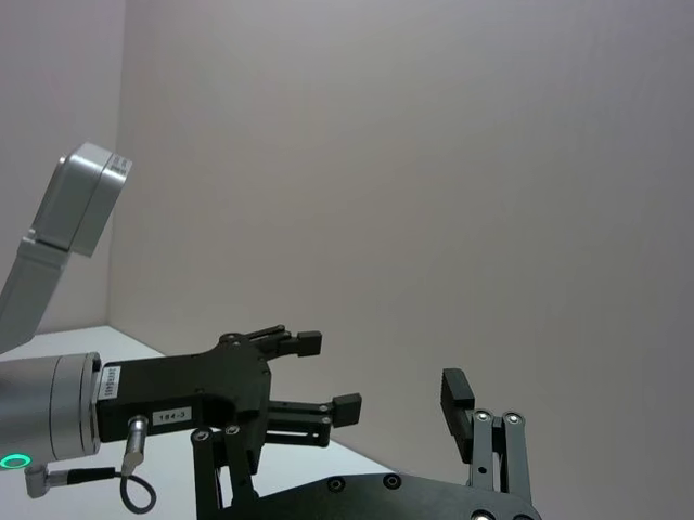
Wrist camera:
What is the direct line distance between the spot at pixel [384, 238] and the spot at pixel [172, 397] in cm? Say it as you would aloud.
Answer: Thirty centimetres.
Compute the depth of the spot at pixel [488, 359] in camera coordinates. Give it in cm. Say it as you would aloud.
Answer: Forty-one centimetres.
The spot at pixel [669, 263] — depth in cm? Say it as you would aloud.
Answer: Thirty-three centimetres.
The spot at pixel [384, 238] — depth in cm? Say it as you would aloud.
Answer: Forty-eight centimetres.
